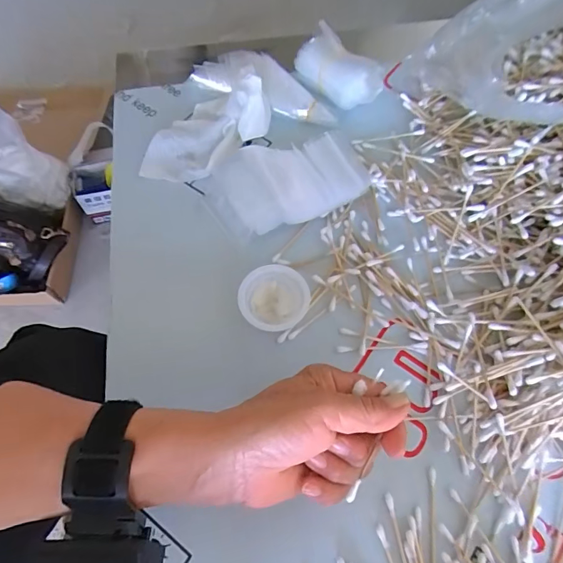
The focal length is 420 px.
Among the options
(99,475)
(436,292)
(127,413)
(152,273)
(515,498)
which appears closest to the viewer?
(99,475)

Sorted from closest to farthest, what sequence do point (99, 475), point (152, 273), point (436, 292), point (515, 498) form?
point (99, 475) → point (515, 498) → point (436, 292) → point (152, 273)

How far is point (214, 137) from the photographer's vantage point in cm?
40.5

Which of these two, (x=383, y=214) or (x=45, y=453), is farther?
(x=383, y=214)

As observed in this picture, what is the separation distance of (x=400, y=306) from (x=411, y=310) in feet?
0.038

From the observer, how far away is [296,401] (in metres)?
0.238

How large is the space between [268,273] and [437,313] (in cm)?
13.7

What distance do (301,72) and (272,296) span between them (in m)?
0.249

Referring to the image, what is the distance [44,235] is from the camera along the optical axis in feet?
2.540

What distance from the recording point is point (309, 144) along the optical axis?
0.395 m

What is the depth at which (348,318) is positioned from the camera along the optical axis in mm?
345

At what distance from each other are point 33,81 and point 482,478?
1288 millimetres

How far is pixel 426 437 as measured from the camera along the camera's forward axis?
31.1 centimetres

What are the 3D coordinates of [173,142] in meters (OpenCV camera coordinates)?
(-0.103, -0.132, 0.405)

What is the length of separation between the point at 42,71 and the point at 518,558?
4.183 feet

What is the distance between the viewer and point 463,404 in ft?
1.038

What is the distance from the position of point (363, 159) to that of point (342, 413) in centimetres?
27.0

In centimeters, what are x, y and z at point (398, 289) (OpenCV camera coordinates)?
(9.8, 0.7, 35.5)

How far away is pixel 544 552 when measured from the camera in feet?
0.914

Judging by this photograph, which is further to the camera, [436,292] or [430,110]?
[430,110]

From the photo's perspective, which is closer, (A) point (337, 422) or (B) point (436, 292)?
(A) point (337, 422)

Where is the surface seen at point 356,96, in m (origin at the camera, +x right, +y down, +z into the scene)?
(0.074, -0.183, 0.419)

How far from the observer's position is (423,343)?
33.2 centimetres
